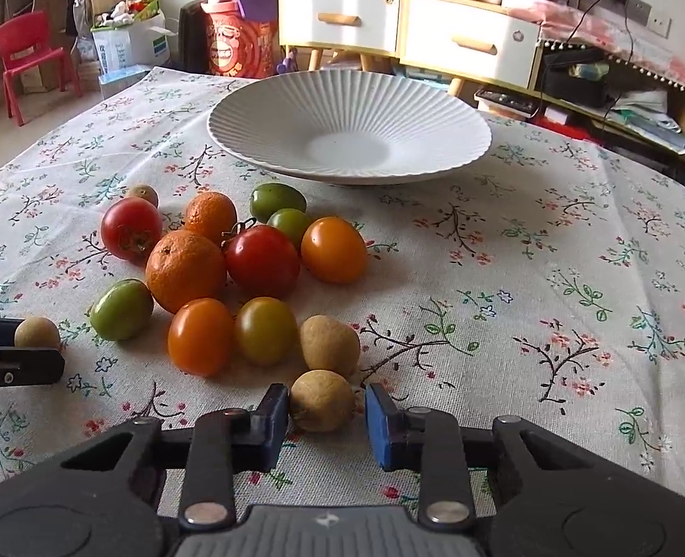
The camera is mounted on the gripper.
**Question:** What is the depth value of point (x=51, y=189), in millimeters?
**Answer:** ~281 mm

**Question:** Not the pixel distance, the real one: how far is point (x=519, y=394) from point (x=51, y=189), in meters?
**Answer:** ~0.371 m

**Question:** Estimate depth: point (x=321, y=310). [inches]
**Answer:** ~7.7 in

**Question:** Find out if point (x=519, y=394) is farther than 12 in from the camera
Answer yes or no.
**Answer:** no

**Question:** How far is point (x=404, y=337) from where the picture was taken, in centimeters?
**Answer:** ~18.5 cm

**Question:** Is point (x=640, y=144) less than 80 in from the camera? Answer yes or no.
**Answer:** yes

